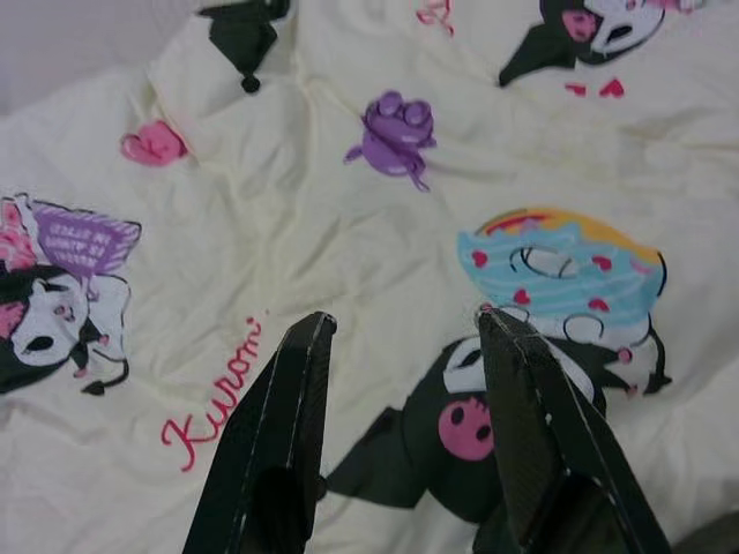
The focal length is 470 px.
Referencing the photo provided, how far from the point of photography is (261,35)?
52.2 cm

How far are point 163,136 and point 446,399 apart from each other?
414 mm

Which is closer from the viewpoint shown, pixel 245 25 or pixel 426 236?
pixel 426 236

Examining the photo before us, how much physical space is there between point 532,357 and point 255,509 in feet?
0.172

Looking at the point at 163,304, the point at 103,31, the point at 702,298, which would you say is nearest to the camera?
the point at 702,298

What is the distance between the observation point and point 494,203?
0.428 metres

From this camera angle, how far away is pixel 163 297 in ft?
1.476

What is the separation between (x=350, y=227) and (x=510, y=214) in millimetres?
147

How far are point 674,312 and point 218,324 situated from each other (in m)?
0.381

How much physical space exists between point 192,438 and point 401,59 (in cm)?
43.1

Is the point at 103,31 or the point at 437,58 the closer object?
the point at 437,58

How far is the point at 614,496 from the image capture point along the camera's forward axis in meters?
0.063

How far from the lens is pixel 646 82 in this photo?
449mm

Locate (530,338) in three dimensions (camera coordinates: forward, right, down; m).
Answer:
(0.091, 0.030, 0.011)

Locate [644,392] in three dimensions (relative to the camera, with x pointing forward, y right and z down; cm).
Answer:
(34.9, 20.0, 8.3)

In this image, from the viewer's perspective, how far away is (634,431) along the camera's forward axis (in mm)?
344

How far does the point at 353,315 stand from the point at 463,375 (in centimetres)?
11.0

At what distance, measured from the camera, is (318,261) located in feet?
1.448

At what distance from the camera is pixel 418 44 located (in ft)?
1.699

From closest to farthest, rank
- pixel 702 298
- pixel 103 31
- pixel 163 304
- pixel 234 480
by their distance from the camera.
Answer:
pixel 234 480, pixel 702 298, pixel 163 304, pixel 103 31

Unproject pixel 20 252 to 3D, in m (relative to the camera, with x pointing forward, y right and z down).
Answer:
(0.487, -0.367, -0.030)

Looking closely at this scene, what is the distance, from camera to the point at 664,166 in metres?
0.413
